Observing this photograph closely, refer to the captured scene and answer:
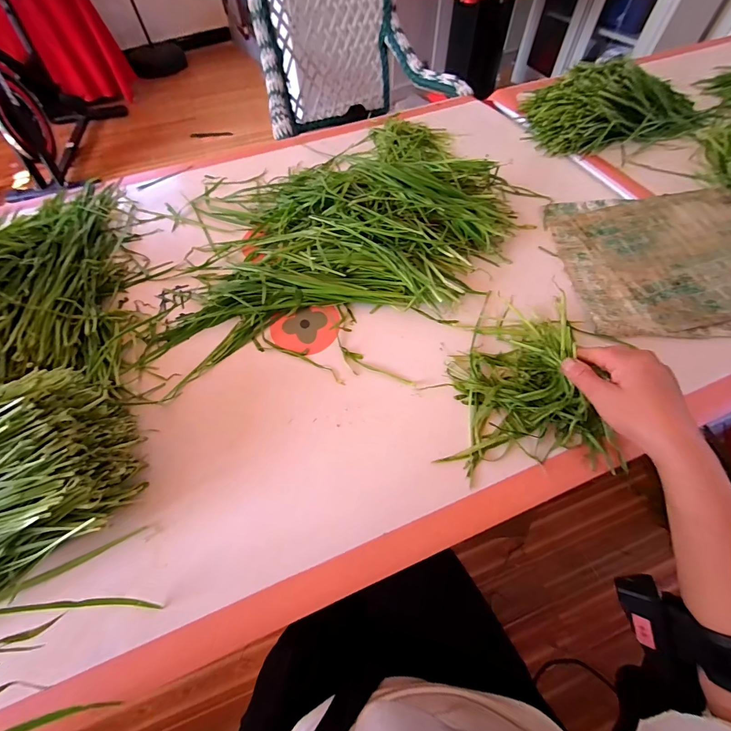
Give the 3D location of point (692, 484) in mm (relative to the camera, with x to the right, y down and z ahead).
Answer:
(246, 89, 262)

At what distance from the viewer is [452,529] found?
0.346 m

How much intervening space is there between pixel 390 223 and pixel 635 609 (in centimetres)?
49.6

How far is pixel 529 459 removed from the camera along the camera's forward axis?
0.374 meters

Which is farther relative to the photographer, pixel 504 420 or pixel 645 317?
pixel 645 317

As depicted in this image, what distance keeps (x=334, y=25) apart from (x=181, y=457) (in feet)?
4.566

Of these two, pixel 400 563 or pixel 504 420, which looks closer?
pixel 400 563

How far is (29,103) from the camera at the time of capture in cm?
163.0

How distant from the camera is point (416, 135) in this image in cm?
66.4

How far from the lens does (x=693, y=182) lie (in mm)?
572

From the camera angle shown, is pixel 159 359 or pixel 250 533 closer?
pixel 250 533

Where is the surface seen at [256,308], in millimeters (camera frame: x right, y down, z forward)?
(-149, -78, 460)

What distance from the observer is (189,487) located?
36.4cm

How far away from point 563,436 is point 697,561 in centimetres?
13.7

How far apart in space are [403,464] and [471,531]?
0.298ft

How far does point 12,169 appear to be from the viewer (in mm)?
1877

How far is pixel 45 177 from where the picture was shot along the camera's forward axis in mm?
1680

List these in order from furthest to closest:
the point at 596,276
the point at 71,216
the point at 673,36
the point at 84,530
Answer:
the point at 673,36
the point at 71,216
the point at 596,276
the point at 84,530

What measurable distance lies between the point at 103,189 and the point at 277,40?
831 mm

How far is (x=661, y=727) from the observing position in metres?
0.263

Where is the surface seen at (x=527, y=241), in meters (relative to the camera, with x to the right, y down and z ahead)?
(0.253, -0.193, 0.526)

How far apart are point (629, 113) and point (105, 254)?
3.081 feet

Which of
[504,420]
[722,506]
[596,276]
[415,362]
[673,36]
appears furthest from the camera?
[673,36]
